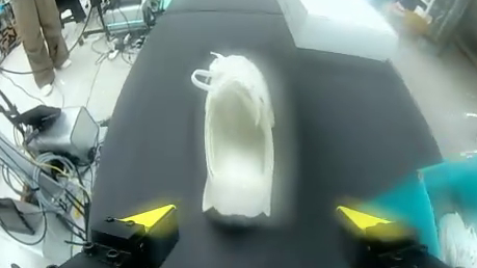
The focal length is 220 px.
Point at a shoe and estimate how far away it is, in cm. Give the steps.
Position in the image: (237, 133)
Edge pixels: (204, 140), (272, 135)
Apparent size = √((272 - 204)² + (140 - 135)²) = 68 px
Real size ≈ 8.0 cm
Depth = focal length × real size / apparent size = 220 × 8.0 / 68 = 25.9 cm
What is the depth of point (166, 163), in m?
0.310
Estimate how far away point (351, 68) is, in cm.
50.3
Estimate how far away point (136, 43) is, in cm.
159.0
